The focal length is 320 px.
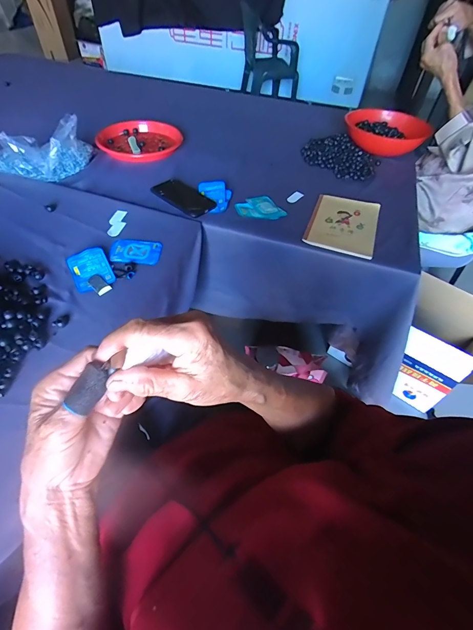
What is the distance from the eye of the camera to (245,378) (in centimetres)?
26.5

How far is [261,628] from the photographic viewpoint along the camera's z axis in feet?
0.607

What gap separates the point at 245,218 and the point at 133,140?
47.5 centimetres

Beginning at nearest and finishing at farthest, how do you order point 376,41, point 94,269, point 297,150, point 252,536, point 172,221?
point 252,536, point 94,269, point 172,221, point 297,150, point 376,41

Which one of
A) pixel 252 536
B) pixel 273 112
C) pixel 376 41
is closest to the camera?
pixel 252 536

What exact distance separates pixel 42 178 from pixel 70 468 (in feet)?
2.492

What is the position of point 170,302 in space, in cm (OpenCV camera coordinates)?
(-13.3, -2.4, 64.8)

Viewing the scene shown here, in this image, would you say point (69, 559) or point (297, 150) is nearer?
point (69, 559)

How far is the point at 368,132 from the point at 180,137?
1.769 ft

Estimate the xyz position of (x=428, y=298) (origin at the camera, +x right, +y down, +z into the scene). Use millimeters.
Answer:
(634, -53, 1070)

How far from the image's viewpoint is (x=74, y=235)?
0.656 metres

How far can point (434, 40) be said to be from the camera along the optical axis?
71.1 centimetres

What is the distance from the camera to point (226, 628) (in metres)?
0.192

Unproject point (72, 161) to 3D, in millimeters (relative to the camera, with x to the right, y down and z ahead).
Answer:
(-413, -386, 816)

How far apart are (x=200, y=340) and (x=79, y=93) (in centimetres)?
142.4

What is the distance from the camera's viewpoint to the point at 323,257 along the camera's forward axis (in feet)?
2.266

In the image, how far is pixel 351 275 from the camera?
2.279ft

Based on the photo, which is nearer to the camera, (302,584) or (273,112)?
(302,584)

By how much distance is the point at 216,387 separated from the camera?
9.72 inches

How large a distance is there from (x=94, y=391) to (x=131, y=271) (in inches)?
15.41

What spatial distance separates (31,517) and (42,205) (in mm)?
662

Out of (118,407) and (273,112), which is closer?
(118,407)

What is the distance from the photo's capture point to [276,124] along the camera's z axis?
1069mm
